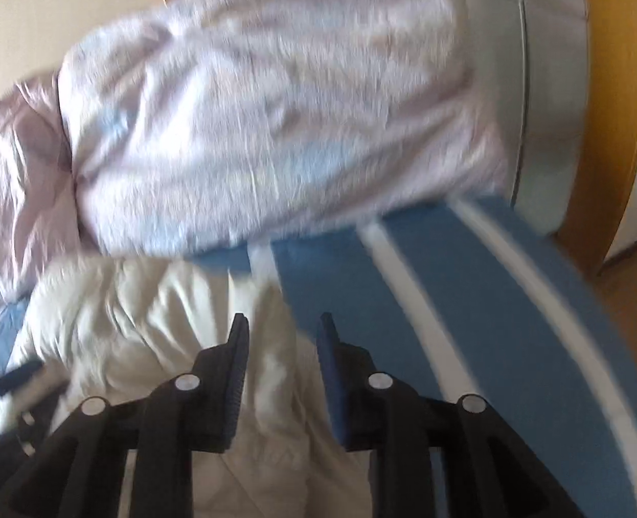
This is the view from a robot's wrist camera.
depth of pixel 455,100
Reply in plain English. -> Looking through the camera, pixel 455,100 is about 13.2in away.
Please tell me the depth of pixel 420,201 as seen from the camera. Reply in plain English. -> The estimated depth of pixel 420,201 from the camera is 14.9in.
From the camera, how far is pixel 82,201? Reply in plain English. -> The depth at pixel 82,201 is 13.5in.
depth from camera for pixel 333,262
Reply in plain English. -> Looking through the camera, pixel 333,262 is about 13.2in away.
